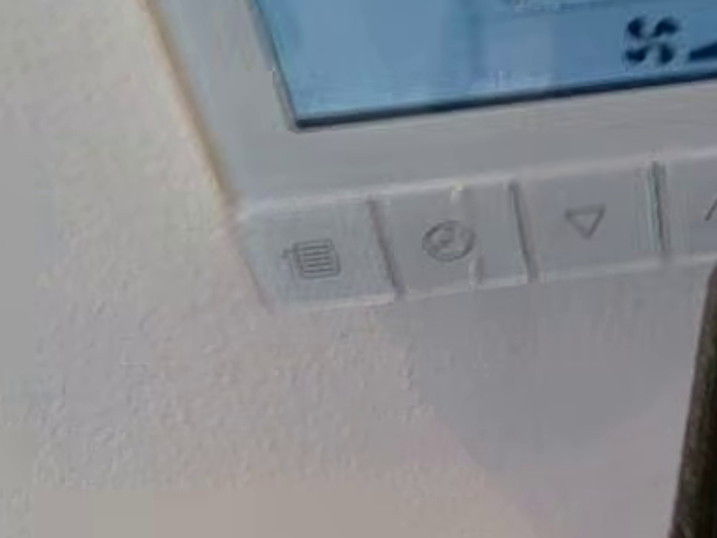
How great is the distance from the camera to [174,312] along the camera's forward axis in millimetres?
183

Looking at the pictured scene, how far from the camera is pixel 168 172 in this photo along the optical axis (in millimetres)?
168

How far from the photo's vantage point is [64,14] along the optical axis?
0.154 metres

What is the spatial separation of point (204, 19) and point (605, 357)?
3.26 inches

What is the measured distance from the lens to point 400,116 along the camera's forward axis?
141mm

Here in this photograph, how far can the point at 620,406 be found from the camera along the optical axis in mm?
189

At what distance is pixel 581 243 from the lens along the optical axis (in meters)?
0.149

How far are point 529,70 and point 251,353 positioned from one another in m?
0.071

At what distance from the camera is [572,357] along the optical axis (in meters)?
0.185

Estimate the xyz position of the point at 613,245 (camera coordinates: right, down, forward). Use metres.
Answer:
(0.032, -0.003, 0.148)

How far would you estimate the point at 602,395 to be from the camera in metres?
0.188

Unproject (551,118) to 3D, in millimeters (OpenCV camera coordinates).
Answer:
(22, -17, 139)

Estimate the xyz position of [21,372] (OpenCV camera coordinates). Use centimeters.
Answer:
(-4.8, 1.6, 19.1)

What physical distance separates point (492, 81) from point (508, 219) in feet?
0.062

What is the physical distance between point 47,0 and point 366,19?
0.041 m

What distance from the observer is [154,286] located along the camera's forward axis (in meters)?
0.180
